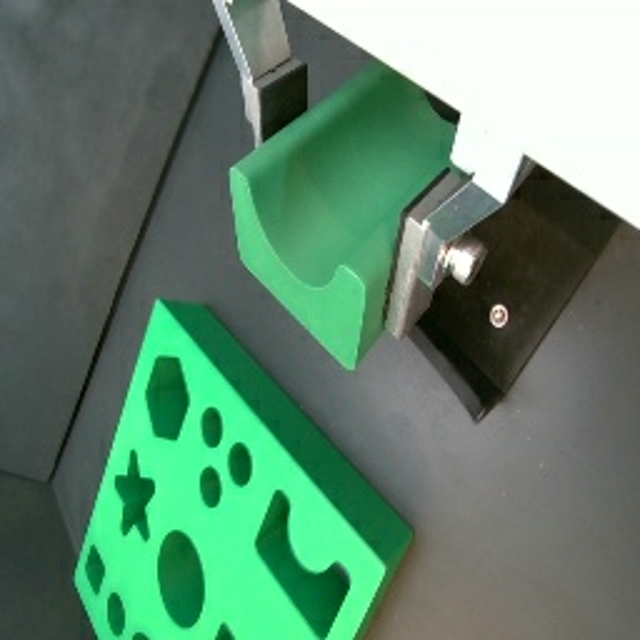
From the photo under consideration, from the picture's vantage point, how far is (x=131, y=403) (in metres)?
0.330

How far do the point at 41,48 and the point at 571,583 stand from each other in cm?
48.5

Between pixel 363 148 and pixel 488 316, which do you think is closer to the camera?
pixel 363 148

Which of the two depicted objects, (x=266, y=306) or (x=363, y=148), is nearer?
(x=363, y=148)

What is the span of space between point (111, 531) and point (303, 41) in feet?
1.147

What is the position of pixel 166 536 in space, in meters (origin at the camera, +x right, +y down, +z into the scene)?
(-0.113, 0.124, 0.302)

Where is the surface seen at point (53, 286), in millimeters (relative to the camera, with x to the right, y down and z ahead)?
(-272, -29, 408)

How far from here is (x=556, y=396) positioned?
21.1 cm

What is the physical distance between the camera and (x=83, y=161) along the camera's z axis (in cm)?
37.1

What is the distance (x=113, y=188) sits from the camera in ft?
1.259

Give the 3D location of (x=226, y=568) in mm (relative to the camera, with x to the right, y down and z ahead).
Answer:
(-59, 126, 267)

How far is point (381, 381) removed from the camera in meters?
0.265

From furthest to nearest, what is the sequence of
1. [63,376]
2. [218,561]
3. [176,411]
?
1. [63,376]
2. [176,411]
3. [218,561]

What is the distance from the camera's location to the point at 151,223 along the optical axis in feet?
1.320

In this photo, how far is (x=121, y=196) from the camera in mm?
387

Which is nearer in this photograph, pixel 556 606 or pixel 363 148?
pixel 363 148

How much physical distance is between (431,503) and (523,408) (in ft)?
0.232

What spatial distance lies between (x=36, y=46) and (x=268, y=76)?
314 mm

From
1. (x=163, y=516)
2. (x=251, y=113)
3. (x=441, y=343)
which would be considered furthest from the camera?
(x=163, y=516)

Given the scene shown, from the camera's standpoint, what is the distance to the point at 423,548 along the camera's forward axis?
24.5cm

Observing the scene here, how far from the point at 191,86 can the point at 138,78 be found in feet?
0.152

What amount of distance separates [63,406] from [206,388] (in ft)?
0.922

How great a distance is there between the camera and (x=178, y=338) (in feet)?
0.985
